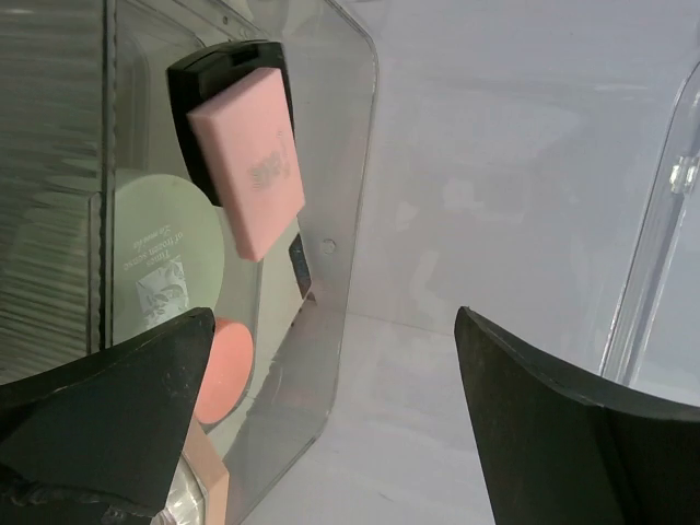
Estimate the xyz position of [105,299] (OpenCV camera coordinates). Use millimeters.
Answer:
(-64, 8, 111)

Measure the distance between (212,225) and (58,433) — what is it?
11.3 centimetres

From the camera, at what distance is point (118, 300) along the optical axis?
0.135 meters

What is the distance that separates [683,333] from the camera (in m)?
0.504

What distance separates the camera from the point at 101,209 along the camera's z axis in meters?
0.105

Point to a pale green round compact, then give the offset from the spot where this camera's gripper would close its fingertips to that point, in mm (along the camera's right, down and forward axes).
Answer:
(164, 257), offset (-59, -21, 2)

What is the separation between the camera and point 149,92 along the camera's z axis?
7.74 inches

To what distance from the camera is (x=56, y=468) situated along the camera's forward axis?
70mm

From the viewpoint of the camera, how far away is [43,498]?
7.0cm

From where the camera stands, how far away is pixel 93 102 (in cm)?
10.1

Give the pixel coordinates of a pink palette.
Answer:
[251, 162]

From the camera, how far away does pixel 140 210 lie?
5.39 inches

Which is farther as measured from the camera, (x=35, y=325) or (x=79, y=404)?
(x=35, y=325)

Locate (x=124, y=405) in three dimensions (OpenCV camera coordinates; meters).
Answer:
(-0.049, 0.029, 0.091)

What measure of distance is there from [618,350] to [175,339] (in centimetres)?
21.7

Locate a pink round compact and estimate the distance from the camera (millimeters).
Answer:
[224,370], 227 millimeters

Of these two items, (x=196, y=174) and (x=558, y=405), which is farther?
(x=196, y=174)

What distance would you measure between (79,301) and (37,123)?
46 millimetres

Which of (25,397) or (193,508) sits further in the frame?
(193,508)

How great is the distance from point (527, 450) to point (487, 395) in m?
0.026
